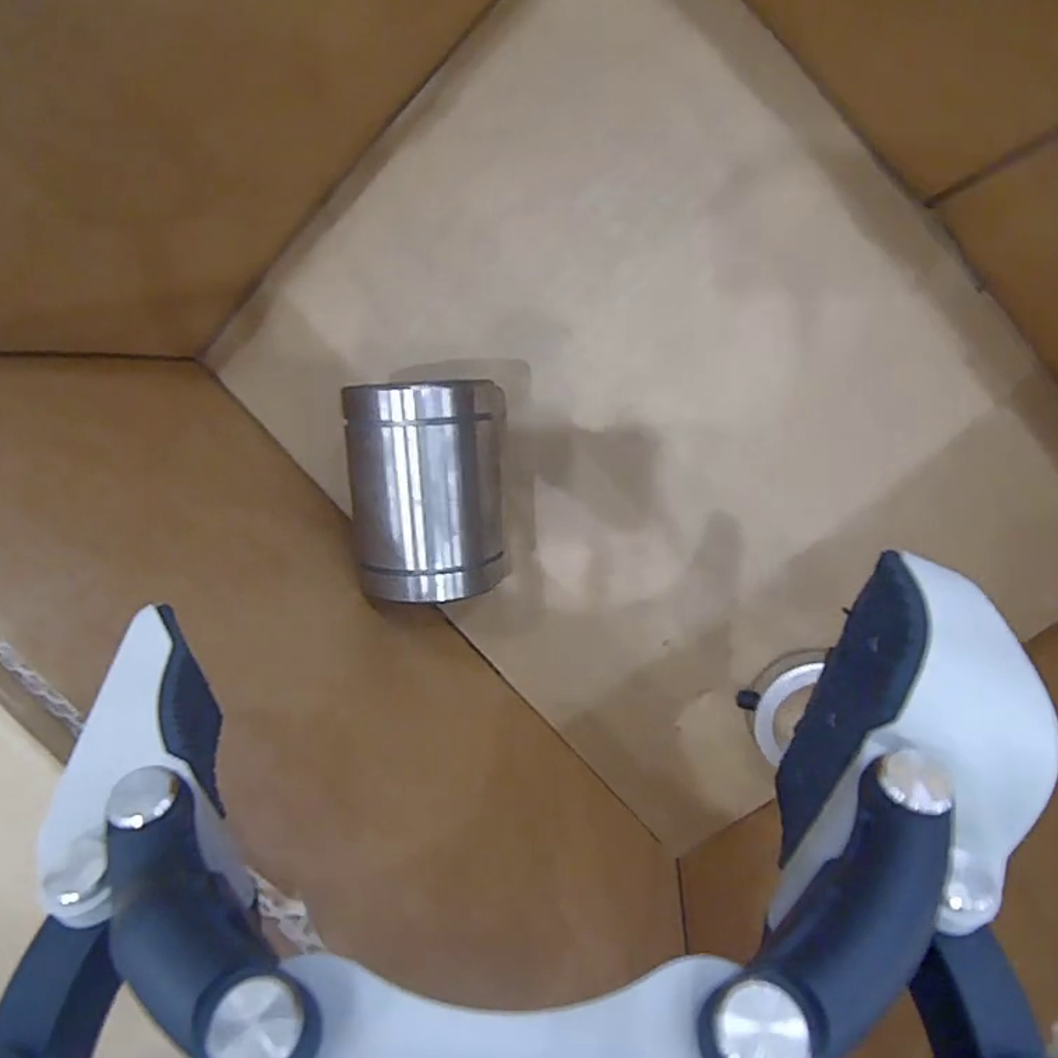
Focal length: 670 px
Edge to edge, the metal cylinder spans five centimetres.
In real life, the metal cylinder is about seven centimetres long.
